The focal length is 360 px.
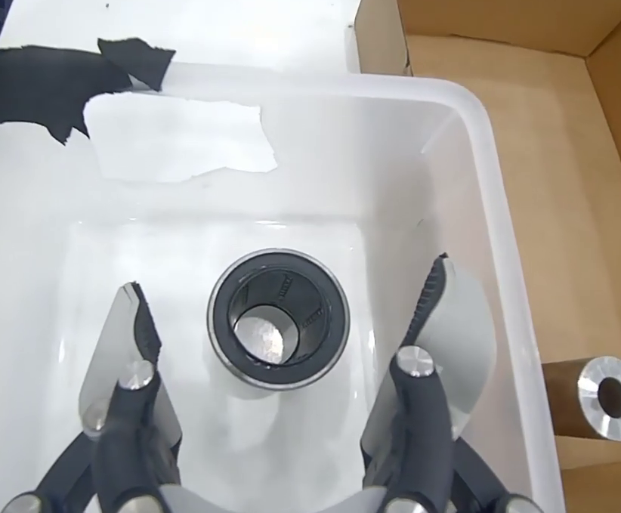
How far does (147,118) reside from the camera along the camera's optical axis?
0.435 ft

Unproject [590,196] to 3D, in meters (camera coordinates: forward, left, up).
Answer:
(0.256, -0.196, 0.042)

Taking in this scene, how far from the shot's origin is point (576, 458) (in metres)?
0.195

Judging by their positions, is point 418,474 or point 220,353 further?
point 220,353

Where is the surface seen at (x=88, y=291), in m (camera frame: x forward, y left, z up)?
(0.183, 0.119, -0.018)

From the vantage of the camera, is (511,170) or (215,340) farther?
(511,170)

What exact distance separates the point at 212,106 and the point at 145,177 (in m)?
0.059

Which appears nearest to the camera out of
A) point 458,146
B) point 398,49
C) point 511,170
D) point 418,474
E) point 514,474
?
point 418,474

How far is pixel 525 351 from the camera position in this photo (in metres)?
0.110

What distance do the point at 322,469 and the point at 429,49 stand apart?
0.953 feet

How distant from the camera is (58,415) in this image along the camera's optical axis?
16.1cm

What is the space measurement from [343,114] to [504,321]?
9.3cm

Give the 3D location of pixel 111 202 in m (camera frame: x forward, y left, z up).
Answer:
(0.187, 0.107, 0.029)

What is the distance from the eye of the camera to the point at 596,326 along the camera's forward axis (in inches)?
8.81

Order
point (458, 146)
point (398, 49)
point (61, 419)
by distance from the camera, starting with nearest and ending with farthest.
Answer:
point (458, 146) → point (61, 419) → point (398, 49)

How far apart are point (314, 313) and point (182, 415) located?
93 millimetres

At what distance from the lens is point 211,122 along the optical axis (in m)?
0.138

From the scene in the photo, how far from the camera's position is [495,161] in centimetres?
13.0

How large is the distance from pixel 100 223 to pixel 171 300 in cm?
6.0

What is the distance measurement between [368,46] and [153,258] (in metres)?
0.192

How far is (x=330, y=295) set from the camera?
0.132 metres

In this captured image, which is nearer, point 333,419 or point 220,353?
point 220,353

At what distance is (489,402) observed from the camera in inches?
4.61
